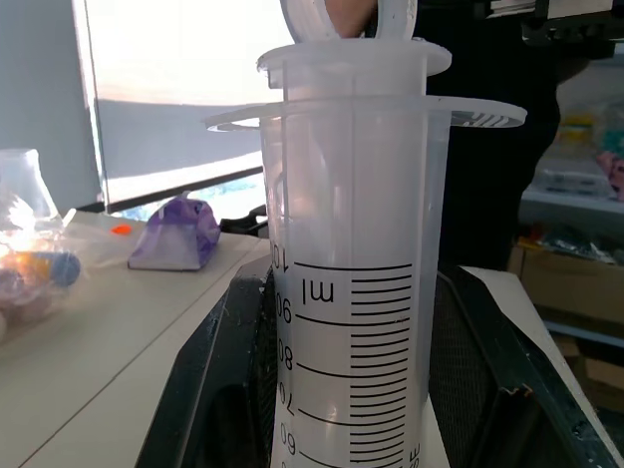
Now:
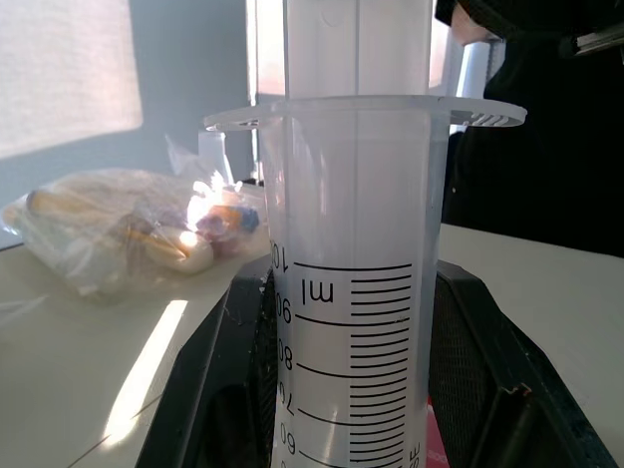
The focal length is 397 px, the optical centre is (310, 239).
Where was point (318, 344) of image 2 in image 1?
moved
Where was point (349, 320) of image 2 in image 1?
moved
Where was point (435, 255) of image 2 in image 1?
on the gripper
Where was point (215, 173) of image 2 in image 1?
[20, 205]
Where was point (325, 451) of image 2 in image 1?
moved
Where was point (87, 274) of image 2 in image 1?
out of view
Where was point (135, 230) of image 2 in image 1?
out of view
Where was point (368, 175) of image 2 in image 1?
moved
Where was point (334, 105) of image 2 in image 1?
moved
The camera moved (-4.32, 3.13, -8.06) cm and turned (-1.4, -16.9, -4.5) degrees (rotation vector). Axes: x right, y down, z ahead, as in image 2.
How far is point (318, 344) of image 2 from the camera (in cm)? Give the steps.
Match in image 1: it moved, so can't triangulate
Depth by eye ≈ 7.8 cm
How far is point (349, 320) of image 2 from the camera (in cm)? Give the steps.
Match in image 1: it moved, so can't triangulate
Depth by eye ≈ 7.6 cm
